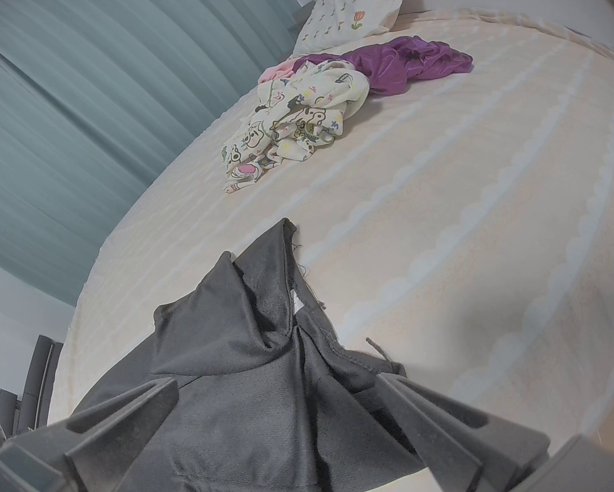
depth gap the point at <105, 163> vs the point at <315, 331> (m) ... 0.927
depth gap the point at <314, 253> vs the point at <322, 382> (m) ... 0.080
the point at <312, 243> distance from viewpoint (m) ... 0.207
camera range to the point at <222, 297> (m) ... 0.203
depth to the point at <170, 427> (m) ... 0.135
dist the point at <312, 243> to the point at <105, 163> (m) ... 1.731
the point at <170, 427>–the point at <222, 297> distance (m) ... 0.142
